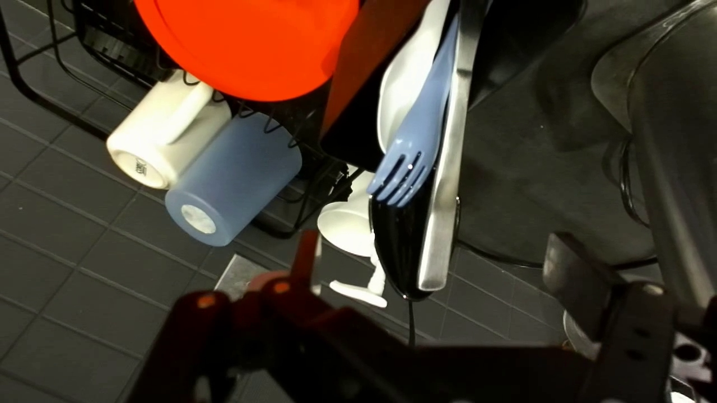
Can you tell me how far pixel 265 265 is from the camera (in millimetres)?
463

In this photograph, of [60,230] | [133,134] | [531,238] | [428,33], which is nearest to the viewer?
[428,33]

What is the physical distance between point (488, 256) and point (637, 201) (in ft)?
0.685

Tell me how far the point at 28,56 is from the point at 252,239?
0.917 feet

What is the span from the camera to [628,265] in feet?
1.630

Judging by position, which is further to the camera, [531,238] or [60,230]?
[531,238]

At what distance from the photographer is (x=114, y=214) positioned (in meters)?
0.426

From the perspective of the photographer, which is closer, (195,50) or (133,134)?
(195,50)

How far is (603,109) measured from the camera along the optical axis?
13.78 inches

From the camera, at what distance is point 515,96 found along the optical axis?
1.209 feet

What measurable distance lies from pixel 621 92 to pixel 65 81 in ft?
1.796

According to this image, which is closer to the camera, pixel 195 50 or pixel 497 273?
pixel 195 50

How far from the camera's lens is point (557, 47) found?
0.322m

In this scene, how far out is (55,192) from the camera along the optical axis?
414 millimetres

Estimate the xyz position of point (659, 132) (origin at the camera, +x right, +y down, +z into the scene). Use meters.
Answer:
(0.182, -0.042, 0.249)

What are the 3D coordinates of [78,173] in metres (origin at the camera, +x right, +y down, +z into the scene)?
(-0.294, -0.029, 0.429)

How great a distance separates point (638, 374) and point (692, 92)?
23.5 cm

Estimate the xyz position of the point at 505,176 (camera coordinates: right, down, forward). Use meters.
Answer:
(0.160, -0.027, 0.450)

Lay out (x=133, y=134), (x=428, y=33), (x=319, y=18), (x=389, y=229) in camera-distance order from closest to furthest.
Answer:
(x=428, y=33)
(x=389, y=229)
(x=319, y=18)
(x=133, y=134)

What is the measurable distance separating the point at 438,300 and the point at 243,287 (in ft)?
0.811

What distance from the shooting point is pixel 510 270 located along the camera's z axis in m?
0.584

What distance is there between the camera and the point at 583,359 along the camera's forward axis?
0.091 m

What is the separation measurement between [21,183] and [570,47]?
515mm
